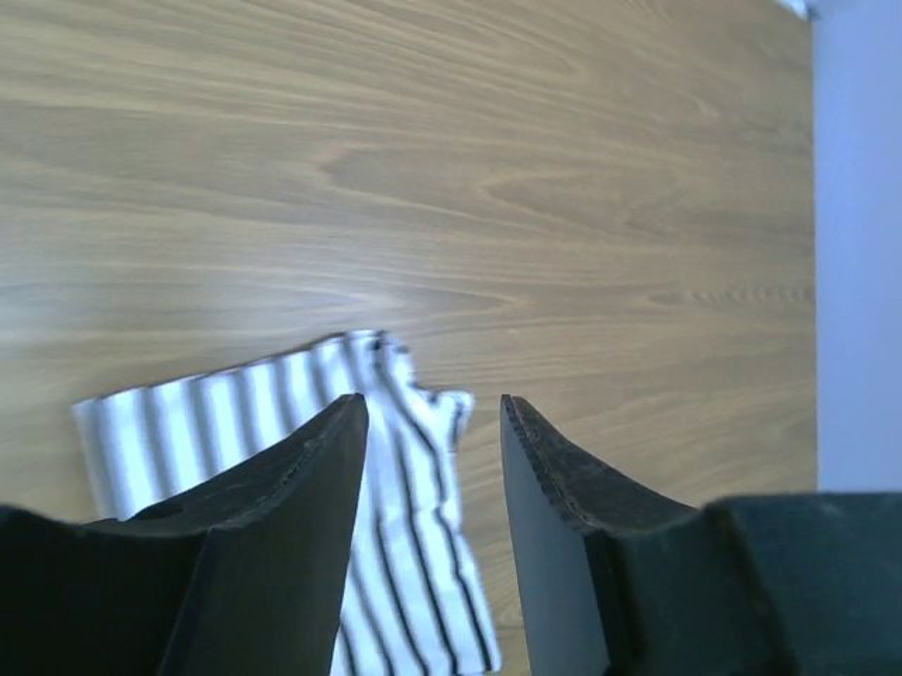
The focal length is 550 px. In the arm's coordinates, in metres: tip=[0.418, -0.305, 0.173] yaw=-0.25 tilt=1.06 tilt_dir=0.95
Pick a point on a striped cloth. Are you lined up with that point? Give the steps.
Striped cloth: pixel (415, 609)
Spot straight below the gripper: (279, 394)
Gap right in the image ≈ 0.076 m
Gap up in the image ≈ -0.121 m
Image right, in the arm's axes = (cos(yaw), sin(yaw)) = (cos(-0.25), sin(-0.25)) = (0.969, -0.247)
Image up, in the arm's axes = (-sin(yaw), cos(yaw)) = (0.247, 0.969)
Move = gap right · image right + gap up · image up = 0.076 · (0.969, -0.247) + (-0.121) · (0.247, 0.969) = (0.044, -0.136) m
Target = tip + move = (0.418, -0.305) + (0.044, -0.136) = (0.462, -0.441) m
Distance to move = √(0.044² + (-0.136)²) = 0.143 m
Lined up (within 0.02 m)? 0.143 ≥ 0.02, so no
